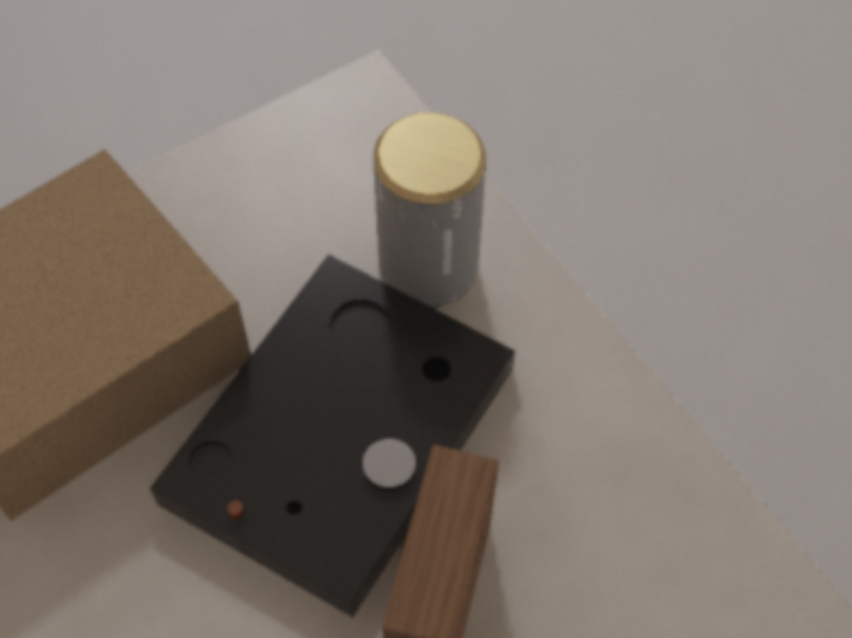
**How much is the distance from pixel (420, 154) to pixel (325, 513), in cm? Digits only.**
21.4

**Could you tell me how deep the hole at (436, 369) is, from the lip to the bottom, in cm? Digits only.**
2.0

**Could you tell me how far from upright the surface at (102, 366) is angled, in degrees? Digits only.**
90

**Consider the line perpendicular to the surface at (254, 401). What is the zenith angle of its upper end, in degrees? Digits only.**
0

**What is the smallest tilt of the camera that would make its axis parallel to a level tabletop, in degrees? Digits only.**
59

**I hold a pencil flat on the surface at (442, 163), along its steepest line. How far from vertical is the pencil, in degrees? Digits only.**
90

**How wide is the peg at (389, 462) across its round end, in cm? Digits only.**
3.0

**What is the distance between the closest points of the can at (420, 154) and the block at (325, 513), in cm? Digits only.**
0.5

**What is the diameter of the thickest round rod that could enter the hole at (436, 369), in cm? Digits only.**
1.8

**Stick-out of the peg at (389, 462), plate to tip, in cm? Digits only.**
0.6

